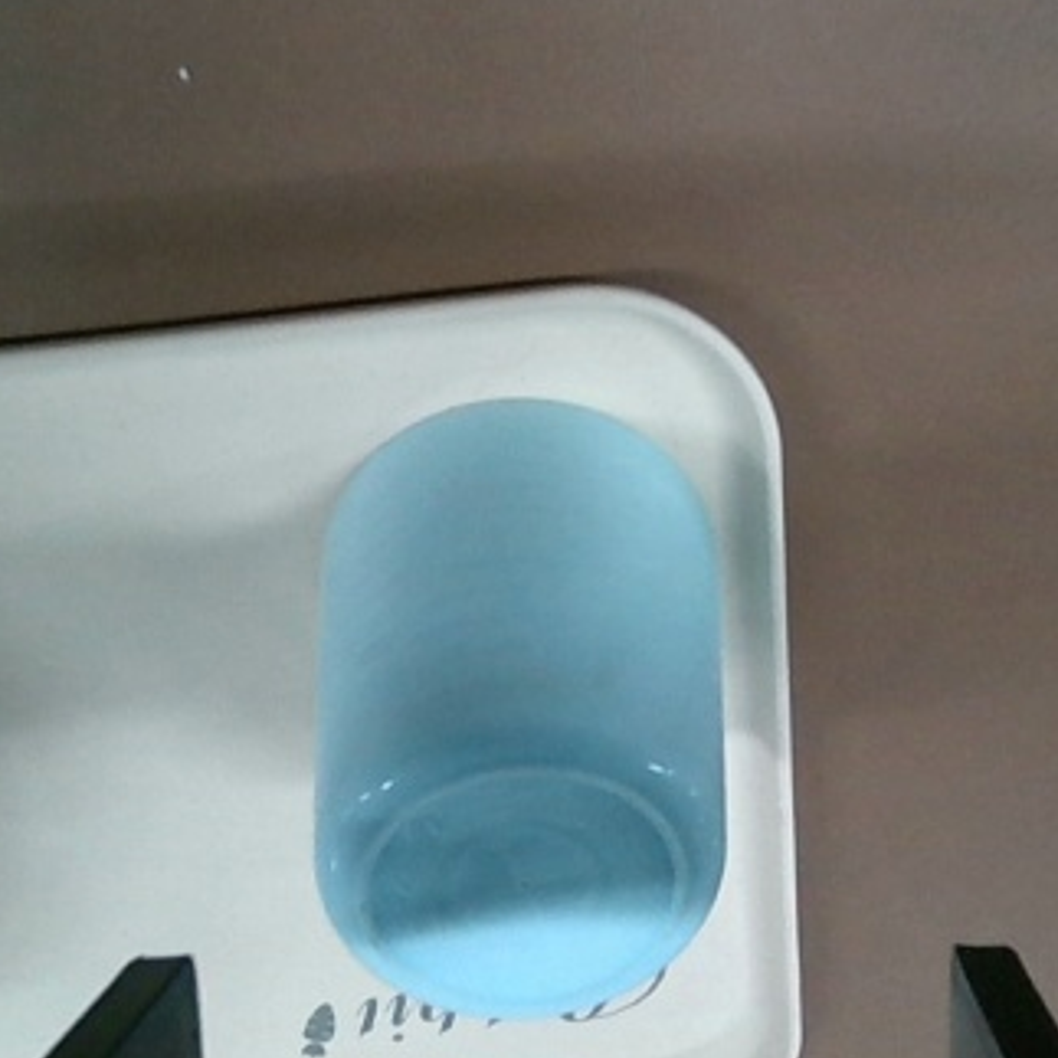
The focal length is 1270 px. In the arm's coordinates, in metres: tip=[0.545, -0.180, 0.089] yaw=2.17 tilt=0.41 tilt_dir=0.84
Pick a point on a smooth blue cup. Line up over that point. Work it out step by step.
Smooth blue cup: at (515, 702)
Spot straight below the gripper: (579, 935)
Error right in the picture ≈ -0.007 m
Error up in the picture ≈ 0.031 m
Picture right, in the arm's axes = (cos(yaw), sin(yaw)) = (cos(2.17), sin(2.17)) = (-0.564, 0.826)
Picture up, in the arm's axes = (-sin(yaw), cos(yaw)) = (-0.826, -0.564)
Move = error right × picture right + error up × picture up = -0.007 × (-0.564, 0.826) + 0.031 × (-0.826, -0.564) = (-0.022, -0.023) m
Goal = tip + move = (0.545, -0.180) + (-0.022, -0.023) = (0.523, -0.203) m
Length of the move = √((-0.022)² + (-0.023)²) = 0.032 m
Lined up before moving (within 0.02 m)? 0.032 ≥ 0.02, so no
